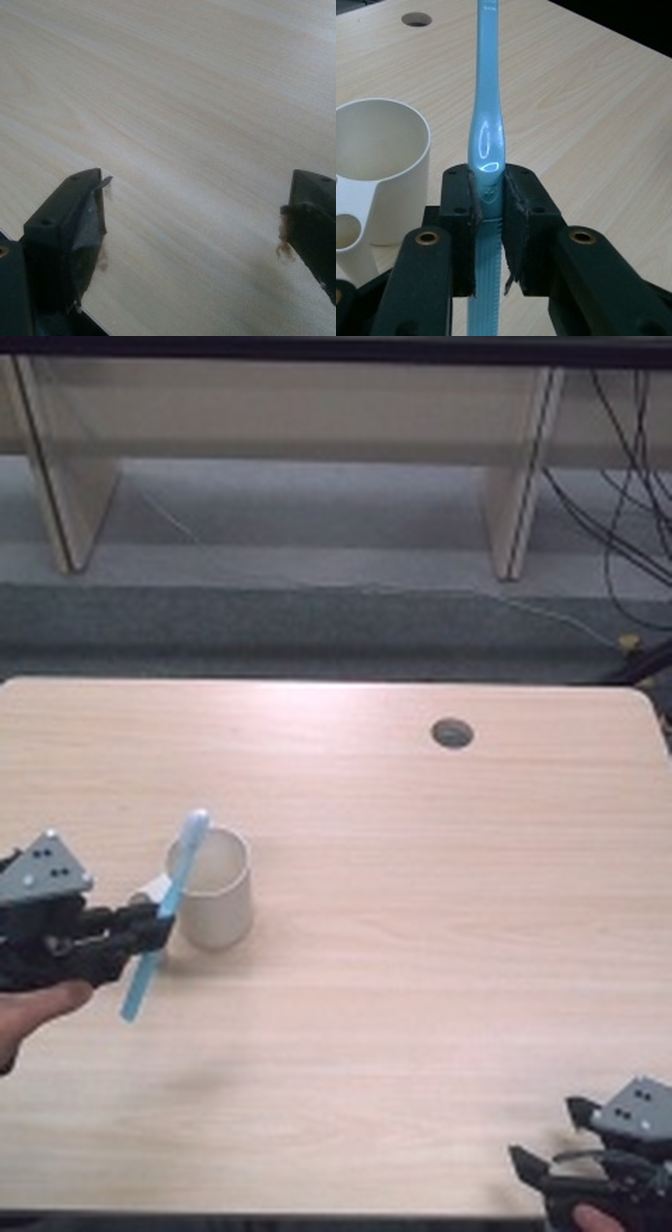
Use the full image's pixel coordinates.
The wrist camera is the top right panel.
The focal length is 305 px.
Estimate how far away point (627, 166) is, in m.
0.33
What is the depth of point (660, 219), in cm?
29.4
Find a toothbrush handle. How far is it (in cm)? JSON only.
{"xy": [486, 147], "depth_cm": 9.2}
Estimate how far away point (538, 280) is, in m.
0.08
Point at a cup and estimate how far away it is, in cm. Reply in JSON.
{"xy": [371, 168], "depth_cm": 25.1}
